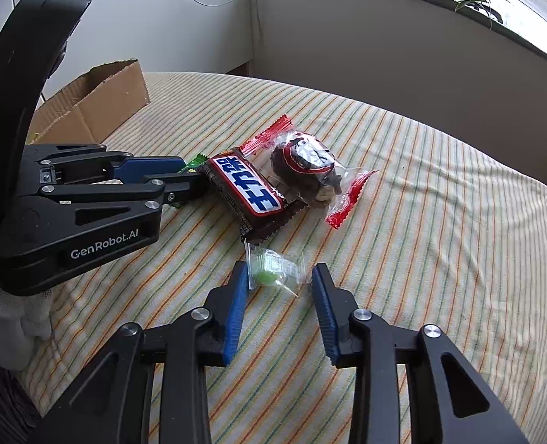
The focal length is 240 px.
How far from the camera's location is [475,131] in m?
0.443

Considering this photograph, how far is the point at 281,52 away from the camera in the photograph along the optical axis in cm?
59.2

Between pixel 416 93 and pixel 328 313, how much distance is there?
64.9cm

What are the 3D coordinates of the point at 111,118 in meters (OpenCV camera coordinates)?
(-0.188, -0.116, 0.209)

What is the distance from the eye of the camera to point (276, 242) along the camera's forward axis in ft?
0.455

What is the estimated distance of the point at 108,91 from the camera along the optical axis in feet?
0.611

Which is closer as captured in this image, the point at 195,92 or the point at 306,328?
the point at 306,328

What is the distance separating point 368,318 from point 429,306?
72mm

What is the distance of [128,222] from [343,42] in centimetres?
66.1

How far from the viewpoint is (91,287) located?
12.0 centimetres

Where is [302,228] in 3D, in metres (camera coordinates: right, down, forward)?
(0.018, 0.004, 0.143)

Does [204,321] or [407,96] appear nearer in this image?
[204,321]

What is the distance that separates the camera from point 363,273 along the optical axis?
0.411 ft

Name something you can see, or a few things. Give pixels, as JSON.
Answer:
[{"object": "small clear-wrapped green sweet", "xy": [273, 272]}]

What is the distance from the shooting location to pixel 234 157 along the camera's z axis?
5.85 inches

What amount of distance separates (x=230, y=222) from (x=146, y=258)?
0.060 metres

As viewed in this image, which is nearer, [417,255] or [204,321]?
[204,321]

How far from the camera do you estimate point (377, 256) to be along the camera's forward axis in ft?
0.429
